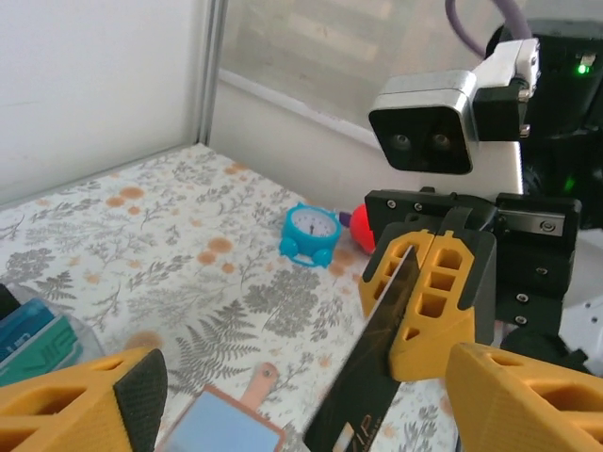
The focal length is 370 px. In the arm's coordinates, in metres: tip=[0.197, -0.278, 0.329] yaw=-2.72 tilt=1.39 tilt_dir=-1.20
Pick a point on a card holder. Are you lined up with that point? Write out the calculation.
Card holder: pixel (221, 428)
Spot straight below the gripper: below the image
Offset right in the image: about -0.012 m
Offset up in the image: about 0.129 m
Image right, in the arm's axes = (cos(yaw), sin(yaw)) = (cos(-2.72), sin(-2.72)) = (-0.912, -0.409)
Image up, in the arm's axes = (-sin(yaw), cos(yaw)) = (0.409, -0.912)
Move = offset right * image right + offset up * image up = -0.012 * (-0.912, -0.409) + 0.129 * (0.409, -0.912) = (0.064, -0.113) m
Goal = tip + move = (0.197, -0.278) + (0.064, -0.113) = (0.261, -0.391) m
Length of the move = sqrt(0.064^2 + (-0.113)^2) = 0.130 m
Lined up (within 0.02 m)? 0.130 >= 0.02, so no
